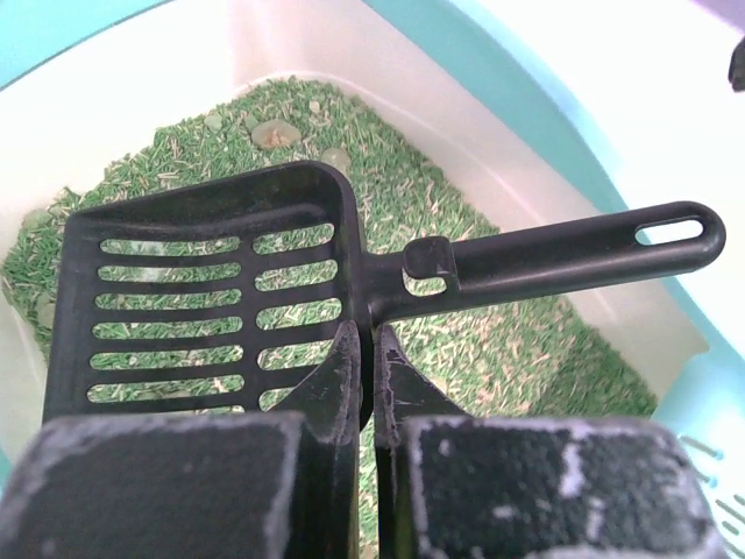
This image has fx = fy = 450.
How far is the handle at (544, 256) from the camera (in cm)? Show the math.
Real size: about 2.1 cm
Edges: (540, 227), (551, 293)
Size in the image = sqrt((551 - 540)^2 + (293 - 227)^2) = 67 px
Depth = focal length * real size / size in the image = 450 * 2.1 / 67 = 14.1 cm
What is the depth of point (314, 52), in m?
0.357
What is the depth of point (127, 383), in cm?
15.8
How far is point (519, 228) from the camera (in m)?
0.327
